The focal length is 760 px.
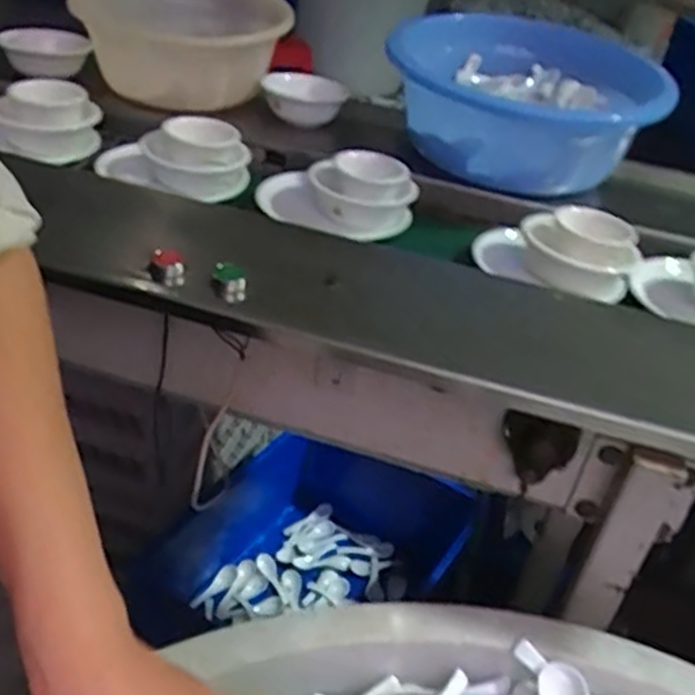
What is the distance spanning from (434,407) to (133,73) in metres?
0.554

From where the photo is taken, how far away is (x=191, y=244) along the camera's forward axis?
73.9cm

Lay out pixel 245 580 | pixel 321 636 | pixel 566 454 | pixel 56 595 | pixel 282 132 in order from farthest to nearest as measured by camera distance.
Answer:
pixel 245 580
pixel 282 132
pixel 566 454
pixel 321 636
pixel 56 595

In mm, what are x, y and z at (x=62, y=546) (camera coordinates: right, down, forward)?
(-127, 89, 339)

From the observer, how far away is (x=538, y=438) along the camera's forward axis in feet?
2.439

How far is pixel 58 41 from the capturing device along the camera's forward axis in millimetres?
991

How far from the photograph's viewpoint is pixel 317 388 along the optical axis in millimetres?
814

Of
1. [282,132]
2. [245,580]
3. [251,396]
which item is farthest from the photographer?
[245,580]

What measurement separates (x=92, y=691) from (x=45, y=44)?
90.5 centimetres

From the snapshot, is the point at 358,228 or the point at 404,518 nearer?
the point at 358,228

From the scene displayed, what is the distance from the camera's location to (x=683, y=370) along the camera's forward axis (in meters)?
0.592

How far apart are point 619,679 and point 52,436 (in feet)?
1.461

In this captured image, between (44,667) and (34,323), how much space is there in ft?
0.507

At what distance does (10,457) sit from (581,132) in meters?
0.733

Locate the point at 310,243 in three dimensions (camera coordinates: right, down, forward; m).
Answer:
(-0.034, -0.098, 0.717)

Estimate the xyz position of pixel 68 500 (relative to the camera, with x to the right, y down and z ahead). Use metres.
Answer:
(-0.130, 0.071, 0.353)

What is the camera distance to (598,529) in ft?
2.620

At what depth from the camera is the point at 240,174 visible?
0.847 meters

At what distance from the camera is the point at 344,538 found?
159.9 centimetres

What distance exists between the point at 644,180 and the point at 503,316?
49.8cm

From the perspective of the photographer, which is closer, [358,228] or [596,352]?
[596,352]

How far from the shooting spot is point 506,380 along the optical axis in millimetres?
524

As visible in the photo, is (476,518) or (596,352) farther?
(476,518)
